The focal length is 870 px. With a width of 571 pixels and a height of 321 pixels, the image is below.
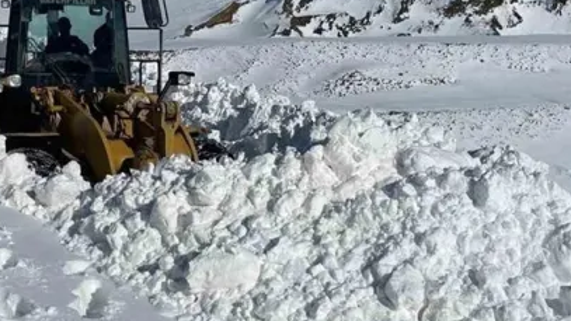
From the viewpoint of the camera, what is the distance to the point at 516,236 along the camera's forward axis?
17.0 ft

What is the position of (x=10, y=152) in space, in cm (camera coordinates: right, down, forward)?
(-258, -8, 806)

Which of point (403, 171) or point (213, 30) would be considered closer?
point (403, 171)

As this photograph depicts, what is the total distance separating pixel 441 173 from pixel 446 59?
12384 mm

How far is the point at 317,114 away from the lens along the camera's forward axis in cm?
856

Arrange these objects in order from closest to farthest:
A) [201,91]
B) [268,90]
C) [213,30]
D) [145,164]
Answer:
[145,164]
[201,91]
[268,90]
[213,30]

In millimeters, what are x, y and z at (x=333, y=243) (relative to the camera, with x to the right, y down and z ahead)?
(283, 493, 5172)

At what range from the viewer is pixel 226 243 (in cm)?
529

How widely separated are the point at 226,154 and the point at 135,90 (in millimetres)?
1252

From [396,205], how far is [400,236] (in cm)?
29

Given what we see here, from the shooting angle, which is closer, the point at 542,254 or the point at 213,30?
the point at 542,254

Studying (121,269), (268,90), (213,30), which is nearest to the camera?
(121,269)

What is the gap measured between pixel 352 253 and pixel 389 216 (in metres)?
0.39

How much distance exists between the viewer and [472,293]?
4.64 metres

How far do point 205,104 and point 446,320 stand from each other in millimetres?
6969

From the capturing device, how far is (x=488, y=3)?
1065 inches

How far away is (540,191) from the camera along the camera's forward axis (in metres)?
5.77

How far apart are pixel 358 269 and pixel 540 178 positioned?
1.69 meters

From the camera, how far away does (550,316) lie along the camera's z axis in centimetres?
450

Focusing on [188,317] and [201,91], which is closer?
[188,317]

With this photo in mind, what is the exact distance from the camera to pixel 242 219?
18.2ft

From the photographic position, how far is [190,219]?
556cm

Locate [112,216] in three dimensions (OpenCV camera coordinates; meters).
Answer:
(-1.21, 0.39, 6.04)
